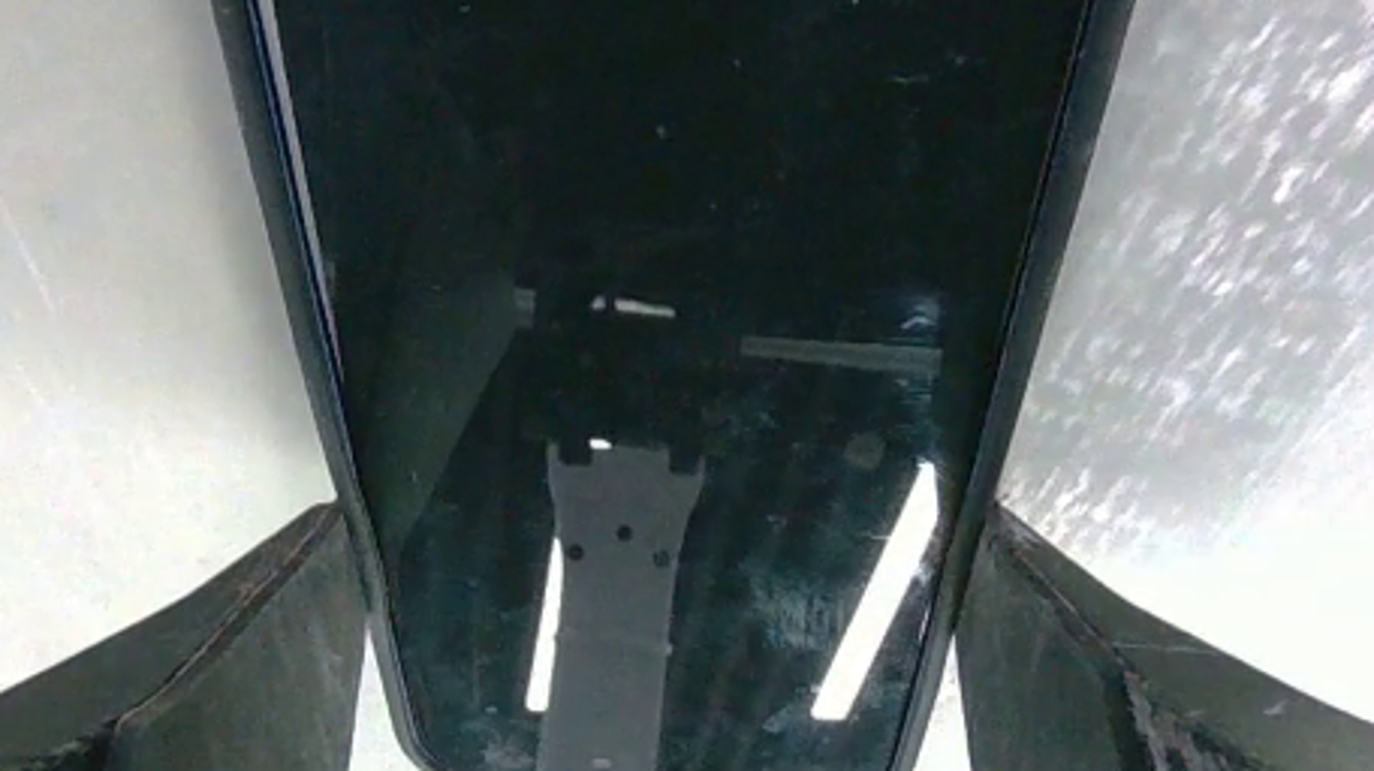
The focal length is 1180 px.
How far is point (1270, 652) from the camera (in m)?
0.153
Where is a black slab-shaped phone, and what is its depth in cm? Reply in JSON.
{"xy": [673, 7], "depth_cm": 9.7}
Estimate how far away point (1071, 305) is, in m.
0.122
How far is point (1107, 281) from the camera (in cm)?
11.9
